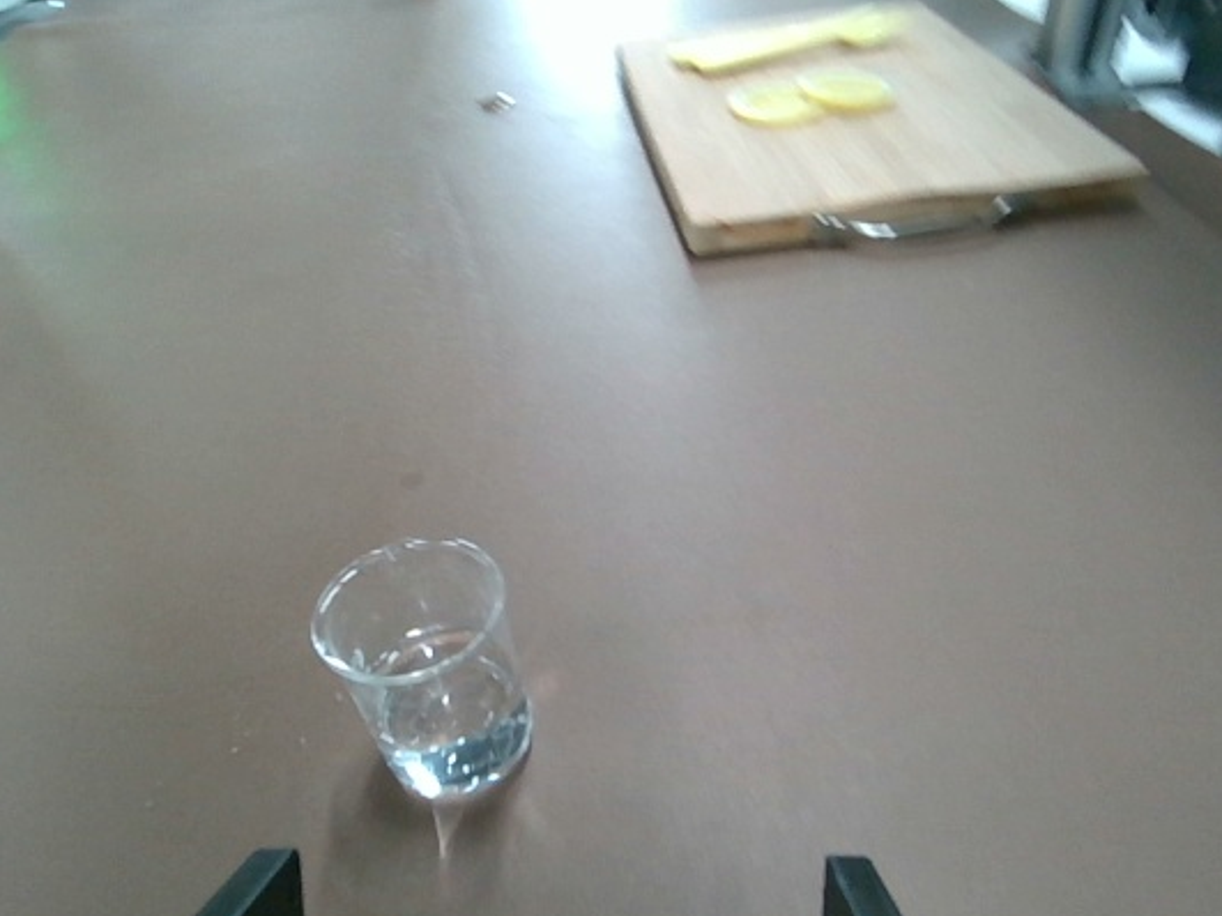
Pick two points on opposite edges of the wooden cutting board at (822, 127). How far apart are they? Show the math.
Real size ≈ 24.6 cm
Endpoints: (649, 153), (1048, 94)
Size in the image = sqrt((1048 - 649)^2 + (153 - 94)^2) = 403 px
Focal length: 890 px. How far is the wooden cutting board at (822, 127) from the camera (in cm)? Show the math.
Distance = focal length * real size / size in the image = 890 * 24.6 / 403 = 54.3 cm
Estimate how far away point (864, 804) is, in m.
0.24
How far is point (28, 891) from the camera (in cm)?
23.8
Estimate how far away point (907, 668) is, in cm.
26.7
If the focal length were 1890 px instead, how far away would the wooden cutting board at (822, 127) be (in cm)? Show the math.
Distance = focal length * real size / size in the image = 1890 * 24.6 / 403 = 115.4 cm
